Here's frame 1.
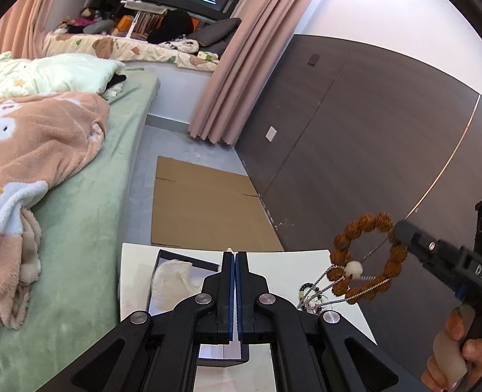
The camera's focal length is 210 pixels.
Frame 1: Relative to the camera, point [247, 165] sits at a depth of 159 cm.
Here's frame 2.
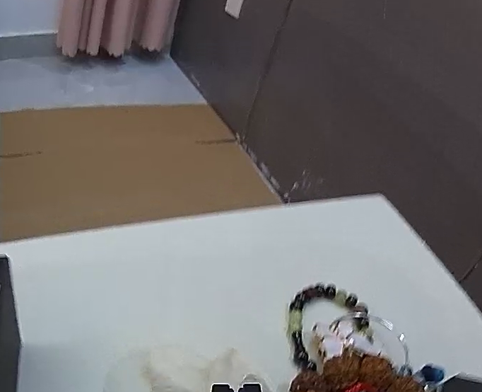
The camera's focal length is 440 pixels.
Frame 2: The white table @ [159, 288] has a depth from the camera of 23 cm.
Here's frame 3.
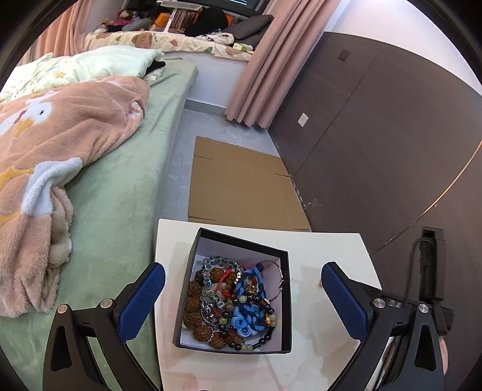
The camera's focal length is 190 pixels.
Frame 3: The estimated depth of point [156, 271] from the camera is 10 cm.
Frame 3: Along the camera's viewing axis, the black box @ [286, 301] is 17 cm out.
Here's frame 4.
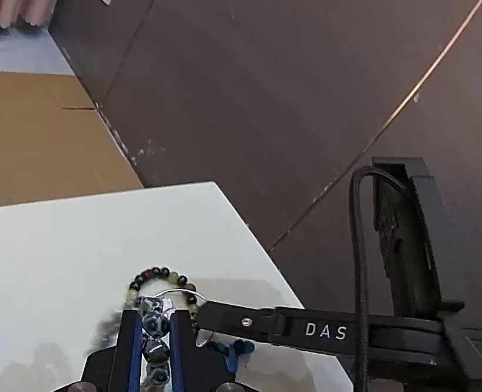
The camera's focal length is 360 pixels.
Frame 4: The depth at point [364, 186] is 63 cm.
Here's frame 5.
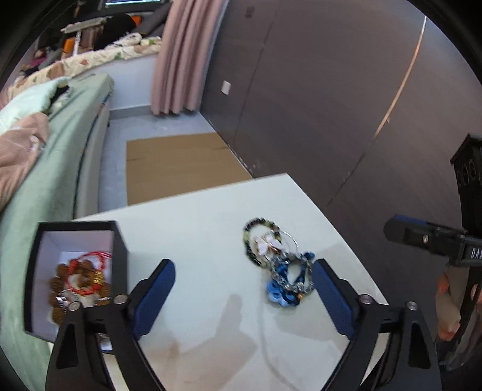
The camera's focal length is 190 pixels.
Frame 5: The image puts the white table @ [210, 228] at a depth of 23 cm.
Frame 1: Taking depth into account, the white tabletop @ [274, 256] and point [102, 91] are 70 cm apart.
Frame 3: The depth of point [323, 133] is 100 cm.
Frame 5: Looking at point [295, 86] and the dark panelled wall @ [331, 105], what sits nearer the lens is the dark panelled wall @ [331, 105].
